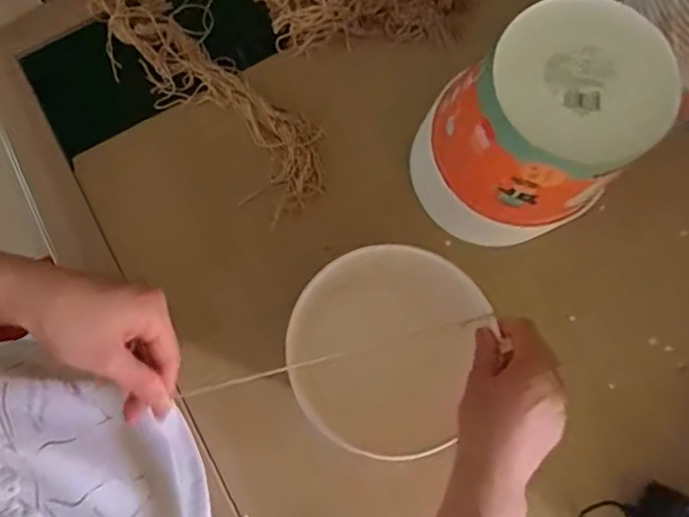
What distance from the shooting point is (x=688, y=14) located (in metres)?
0.480

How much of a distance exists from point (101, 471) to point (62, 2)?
53.2 centimetres

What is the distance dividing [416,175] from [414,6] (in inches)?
6.99

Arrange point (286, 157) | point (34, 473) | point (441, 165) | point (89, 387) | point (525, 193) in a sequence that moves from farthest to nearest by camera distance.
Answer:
point (286, 157)
point (441, 165)
point (525, 193)
point (89, 387)
point (34, 473)

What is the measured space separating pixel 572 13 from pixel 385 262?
22.8 cm

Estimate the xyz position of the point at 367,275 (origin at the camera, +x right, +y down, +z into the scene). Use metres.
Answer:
(0.017, 0.013, 0.506)

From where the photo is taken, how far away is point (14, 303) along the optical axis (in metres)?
0.352

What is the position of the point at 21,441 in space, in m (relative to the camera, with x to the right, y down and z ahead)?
(-0.169, 0.095, 0.312)

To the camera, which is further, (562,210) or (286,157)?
(286,157)

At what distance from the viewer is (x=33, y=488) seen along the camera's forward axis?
0.981 ft

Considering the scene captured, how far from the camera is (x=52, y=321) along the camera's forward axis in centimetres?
35.4

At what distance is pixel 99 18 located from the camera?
65.1 cm

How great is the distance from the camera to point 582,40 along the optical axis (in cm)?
45.5

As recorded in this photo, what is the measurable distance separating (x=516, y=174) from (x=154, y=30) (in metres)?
0.411

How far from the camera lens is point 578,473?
62.5 cm

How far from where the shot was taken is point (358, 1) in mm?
616

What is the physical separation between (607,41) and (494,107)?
0.309ft

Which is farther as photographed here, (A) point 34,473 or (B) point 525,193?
(B) point 525,193

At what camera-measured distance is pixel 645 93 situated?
45.2 cm

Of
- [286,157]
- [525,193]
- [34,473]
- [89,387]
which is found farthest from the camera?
[286,157]

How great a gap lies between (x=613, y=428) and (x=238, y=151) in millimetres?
456

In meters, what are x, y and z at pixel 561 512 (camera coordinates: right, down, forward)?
(0.199, 0.234, 0.617)

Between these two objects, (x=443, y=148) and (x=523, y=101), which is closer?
(x=523, y=101)
